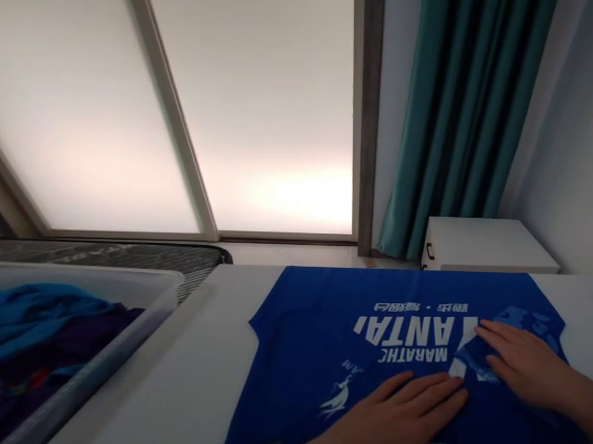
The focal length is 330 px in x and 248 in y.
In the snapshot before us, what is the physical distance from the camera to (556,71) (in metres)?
0.92

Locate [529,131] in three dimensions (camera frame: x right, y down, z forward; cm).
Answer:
(94.4, -50.1, 111.6)

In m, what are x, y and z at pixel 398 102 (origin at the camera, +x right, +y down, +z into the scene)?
(0.357, -0.587, 1.123)

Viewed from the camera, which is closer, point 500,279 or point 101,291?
point 500,279

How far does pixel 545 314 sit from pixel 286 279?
1.389 feet

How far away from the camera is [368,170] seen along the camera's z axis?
146.4 centimetres

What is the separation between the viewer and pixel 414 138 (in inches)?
45.53

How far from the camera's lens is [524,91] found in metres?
0.91

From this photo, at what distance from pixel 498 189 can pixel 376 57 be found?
0.84 meters

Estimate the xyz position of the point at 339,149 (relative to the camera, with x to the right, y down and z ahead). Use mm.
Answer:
(197, -462, 1582)

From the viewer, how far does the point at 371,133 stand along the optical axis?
1314 millimetres

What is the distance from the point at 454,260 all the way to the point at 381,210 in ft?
1.77

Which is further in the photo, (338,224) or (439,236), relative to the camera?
(338,224)

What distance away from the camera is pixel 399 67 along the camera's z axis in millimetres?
1048

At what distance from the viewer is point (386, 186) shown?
1416 mm

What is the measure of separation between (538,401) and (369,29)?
1377mm

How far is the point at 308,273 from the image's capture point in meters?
0.61

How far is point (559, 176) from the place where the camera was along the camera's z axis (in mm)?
945

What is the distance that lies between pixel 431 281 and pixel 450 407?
0.26m

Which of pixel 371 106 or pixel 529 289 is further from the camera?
pixel 371 106

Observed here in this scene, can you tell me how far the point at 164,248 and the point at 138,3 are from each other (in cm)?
112.1

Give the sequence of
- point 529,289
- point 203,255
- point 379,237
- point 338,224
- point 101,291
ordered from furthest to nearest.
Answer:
point 338,224 > point 379,237 > point 203,255 > point 101,291 > point 529,289

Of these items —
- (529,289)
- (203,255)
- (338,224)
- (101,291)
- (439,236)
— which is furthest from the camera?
(338,224)
